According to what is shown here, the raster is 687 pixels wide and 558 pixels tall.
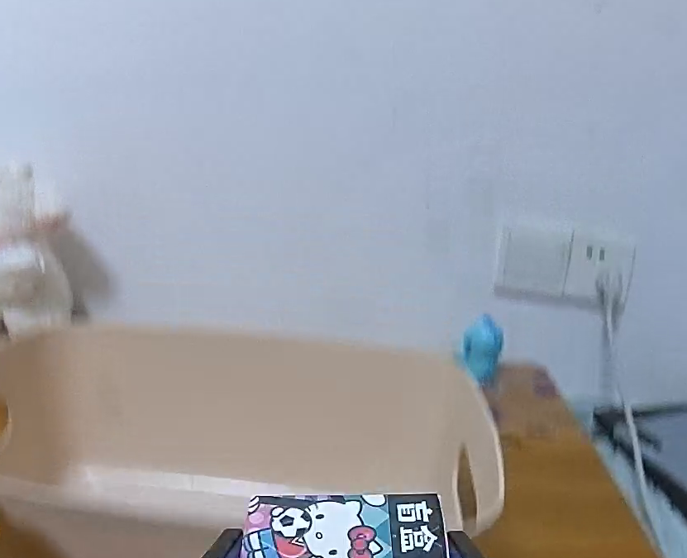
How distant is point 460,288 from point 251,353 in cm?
38.4

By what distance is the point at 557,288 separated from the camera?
71.2 centimetres

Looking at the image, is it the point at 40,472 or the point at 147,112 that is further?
the point at 147,112

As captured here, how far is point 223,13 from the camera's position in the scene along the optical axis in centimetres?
65.5

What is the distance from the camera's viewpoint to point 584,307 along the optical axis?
721mm

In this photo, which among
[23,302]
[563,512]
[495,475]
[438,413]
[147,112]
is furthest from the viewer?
[147,112]

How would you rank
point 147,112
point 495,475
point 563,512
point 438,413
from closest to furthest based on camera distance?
point 495,475
point 438,413
point 563,512
point 147,112

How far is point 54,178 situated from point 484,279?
0.537 meters

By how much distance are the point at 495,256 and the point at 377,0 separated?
32.7cm

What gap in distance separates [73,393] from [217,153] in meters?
0.372

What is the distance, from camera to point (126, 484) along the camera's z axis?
1.334 ft

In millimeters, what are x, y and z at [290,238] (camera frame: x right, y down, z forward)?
(-61, -48, 715)

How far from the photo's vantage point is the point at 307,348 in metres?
0.391

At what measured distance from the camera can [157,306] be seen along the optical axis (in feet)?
2.428

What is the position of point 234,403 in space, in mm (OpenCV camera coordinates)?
(-73, 81, 400)

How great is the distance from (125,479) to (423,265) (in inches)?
16.87

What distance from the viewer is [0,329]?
586 millimetres

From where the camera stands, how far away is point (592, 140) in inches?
26.51

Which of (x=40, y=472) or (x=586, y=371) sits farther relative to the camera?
(x=586, y=371)

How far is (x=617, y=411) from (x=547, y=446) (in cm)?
23.1

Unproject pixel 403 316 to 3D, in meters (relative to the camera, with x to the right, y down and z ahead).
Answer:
(0.071, 0.044, 0.732)

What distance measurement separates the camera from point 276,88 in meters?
0.675

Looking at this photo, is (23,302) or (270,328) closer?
(23,302)
